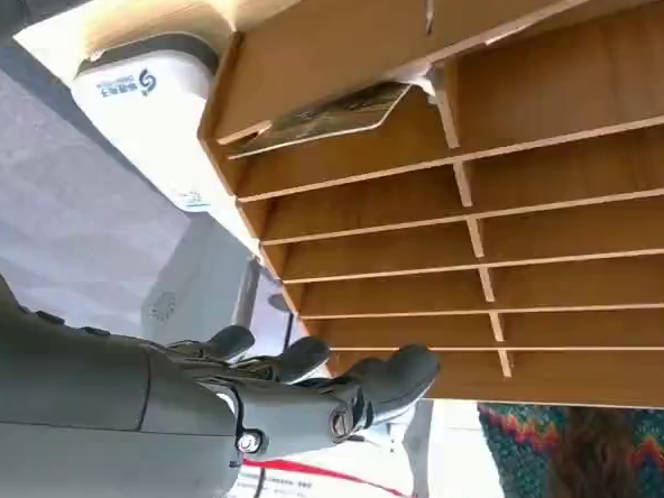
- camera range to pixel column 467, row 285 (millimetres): 235
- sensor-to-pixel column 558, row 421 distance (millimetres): 716
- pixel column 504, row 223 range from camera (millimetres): 213
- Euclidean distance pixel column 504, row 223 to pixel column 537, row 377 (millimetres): 90
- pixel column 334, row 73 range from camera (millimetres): 186
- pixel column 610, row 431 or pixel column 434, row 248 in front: pixel column 434, row 248
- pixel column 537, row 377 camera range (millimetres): 252
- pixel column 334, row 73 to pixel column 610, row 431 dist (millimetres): 698
